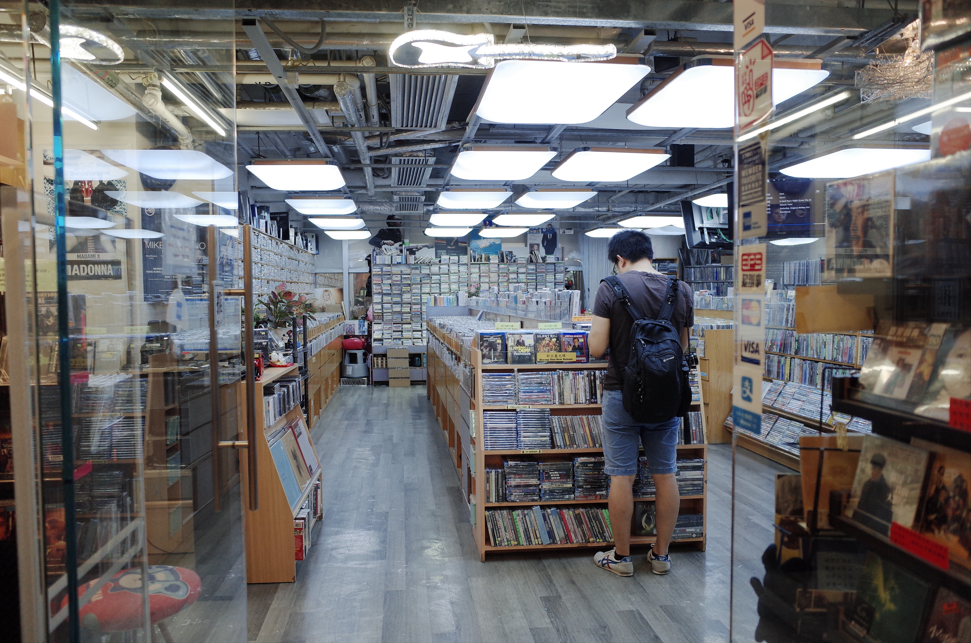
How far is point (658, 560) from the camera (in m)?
3.81
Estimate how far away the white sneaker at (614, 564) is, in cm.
373.3
